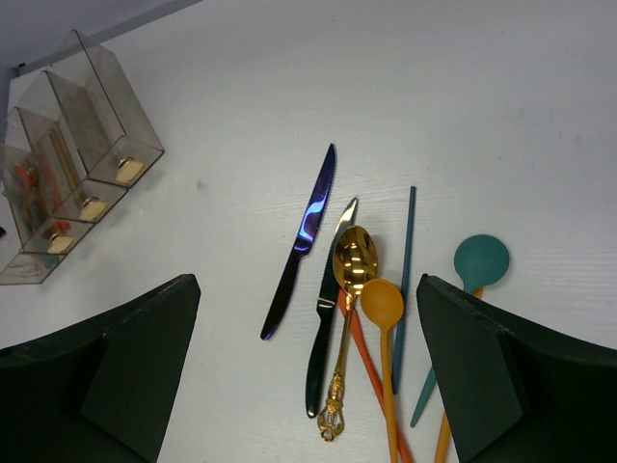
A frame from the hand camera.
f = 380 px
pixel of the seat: Not visible.
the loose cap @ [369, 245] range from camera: Not visible.
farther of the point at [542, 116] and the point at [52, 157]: The point at [52, 157].
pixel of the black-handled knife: [320, 338]
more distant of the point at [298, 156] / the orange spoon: The point at [298, 156].
